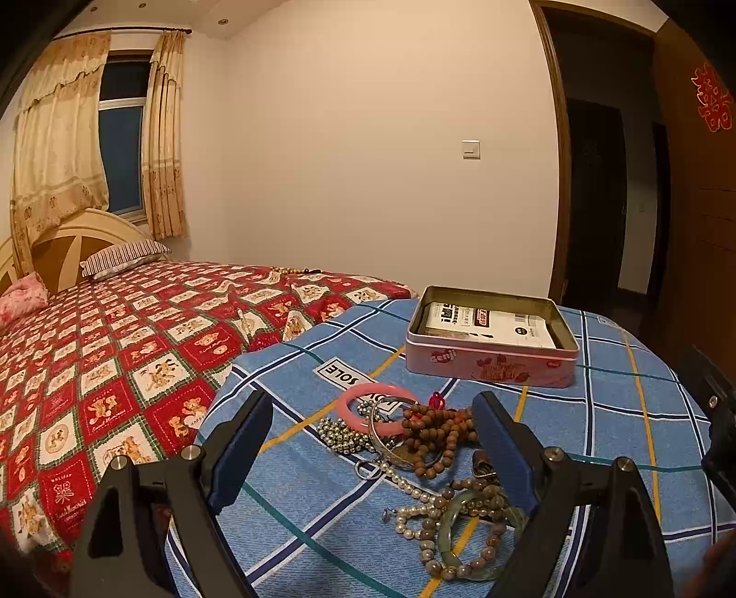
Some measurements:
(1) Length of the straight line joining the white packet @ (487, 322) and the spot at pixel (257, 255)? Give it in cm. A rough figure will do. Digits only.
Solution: 200
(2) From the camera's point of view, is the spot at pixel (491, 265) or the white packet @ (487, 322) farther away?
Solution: spot at pixel (491, 265)
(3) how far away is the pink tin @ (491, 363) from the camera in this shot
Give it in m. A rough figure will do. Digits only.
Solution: 0.27
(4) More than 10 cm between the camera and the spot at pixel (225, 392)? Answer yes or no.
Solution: Yes.
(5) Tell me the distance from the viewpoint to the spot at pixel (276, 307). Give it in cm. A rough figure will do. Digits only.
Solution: 49
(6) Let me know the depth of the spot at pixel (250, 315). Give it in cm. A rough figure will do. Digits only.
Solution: 45
